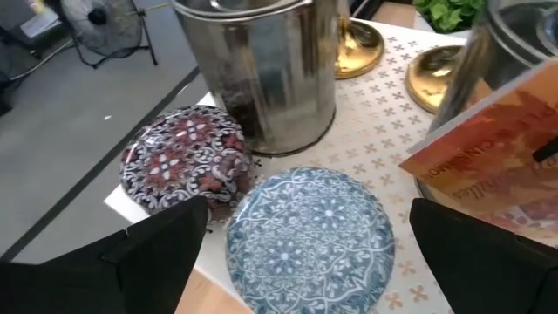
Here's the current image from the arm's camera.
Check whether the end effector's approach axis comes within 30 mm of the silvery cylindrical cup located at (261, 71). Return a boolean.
false
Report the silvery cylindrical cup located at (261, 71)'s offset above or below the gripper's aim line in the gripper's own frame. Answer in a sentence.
The up/down offset of the silvery cylindrical cup located at (261, 71) from the tool axis, in gripper coordinates, is 50 mm up.
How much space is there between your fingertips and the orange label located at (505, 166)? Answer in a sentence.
The distance from the fingertips to the orange label located at (505, 166) is 64 mm.
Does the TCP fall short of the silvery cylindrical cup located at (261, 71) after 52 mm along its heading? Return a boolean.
false
